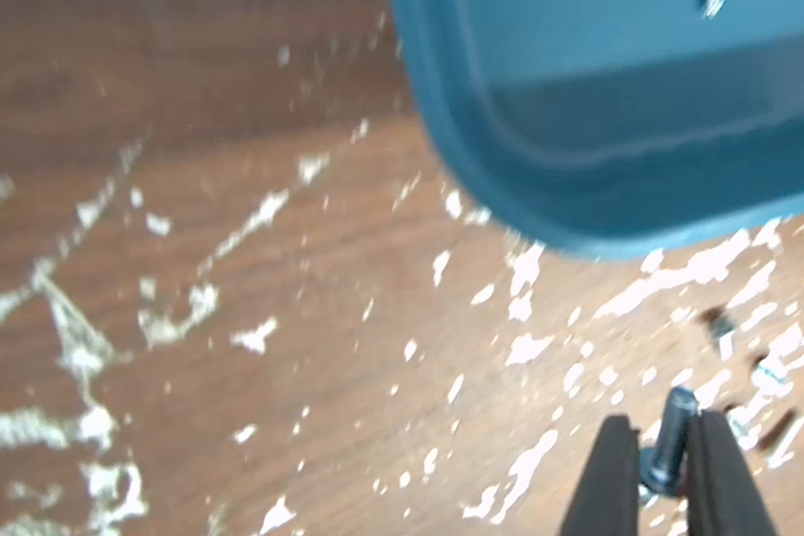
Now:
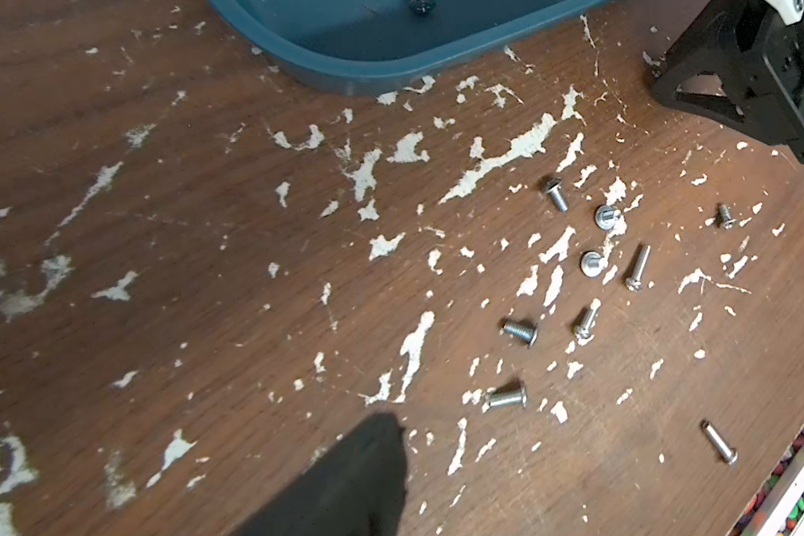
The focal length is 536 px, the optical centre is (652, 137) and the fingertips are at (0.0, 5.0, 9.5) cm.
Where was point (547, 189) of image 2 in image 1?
[712, 323]
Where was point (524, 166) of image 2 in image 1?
[696, 292]
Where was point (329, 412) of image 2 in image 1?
[426, 516]
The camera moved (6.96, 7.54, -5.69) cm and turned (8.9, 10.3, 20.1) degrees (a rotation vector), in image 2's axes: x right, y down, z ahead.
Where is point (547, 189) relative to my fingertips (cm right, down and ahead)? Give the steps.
In image 1: (712, 323)
Lens distortion: small
Without the rotation = (712, 323) rotated by (-8.9, -10.3, -20.1) degrees = (696, 400)
Shift in y = 400 - 189 = 211 px
Pixels from centre = 400 - 137 = 263 px
Depth = (focal length * move down - pixels from centre * move ahead) / shift = (536 * 7.54 - 263 * (-5.69)) / 211 = (4041.44 - (-1496.47)) / 211 = 5537.91 / 211 = 26.2 cm
Right of the camera ~ -5.2 cm
Down from the camera ~ 2.4 cm
From the fingertips = (right, down, depth) - fingertips = (-5.2, 2.4, 26.2) - (0.0, 5.0, 9.5) = (-5.2, -2.6, 16.7) cm
Between the fingers? no
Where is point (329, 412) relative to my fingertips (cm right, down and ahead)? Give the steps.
In image 1: (426, 516)
Lens distortion: small
Without the rotation = (426, 516) rotated by (-8.9, -10.3, -20.1) degrees = (461, 788)
Shift in y = 788 - 412 = 376 px
Pixels from centre = 788 - 137 = 651 px
Depth = (focal length * move down - pixels from centre * move ahead) / shift = (536 * 7.54 - 651 * (-5.69)) / 376 = (4041.44 - (-3704.19)) / 376 = 7745.63 / 376 = 20.6 cm
Right of the camera ~ -12.4 cm
Down from the camera ~ 9.9 cm
From the fingertips = (right, down, depth) - fingertips = (-12.4, 9.9, 20.6) - (0.0, 5.0, 9.5) = (-12.4, 4.9, 11.1) cm
Between the fingers? no
